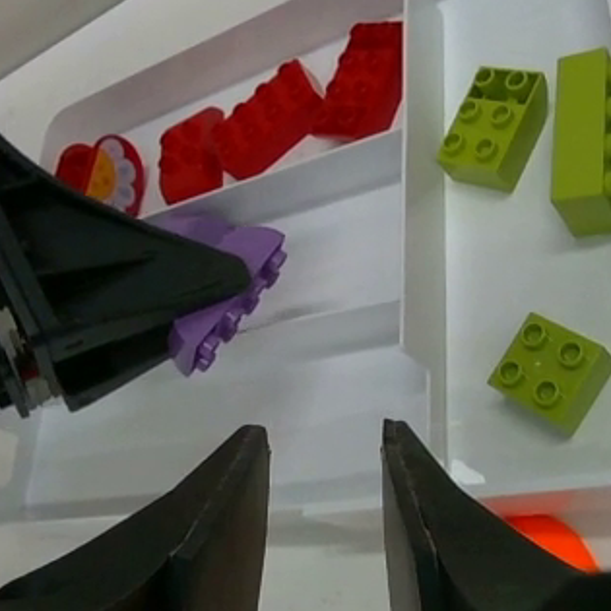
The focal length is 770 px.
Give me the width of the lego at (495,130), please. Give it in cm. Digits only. 3.6
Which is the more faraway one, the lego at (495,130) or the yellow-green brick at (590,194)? lego
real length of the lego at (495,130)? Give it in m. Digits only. 0.051
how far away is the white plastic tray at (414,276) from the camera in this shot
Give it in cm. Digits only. 30.3
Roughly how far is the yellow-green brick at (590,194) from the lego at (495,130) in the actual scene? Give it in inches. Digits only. 2.4
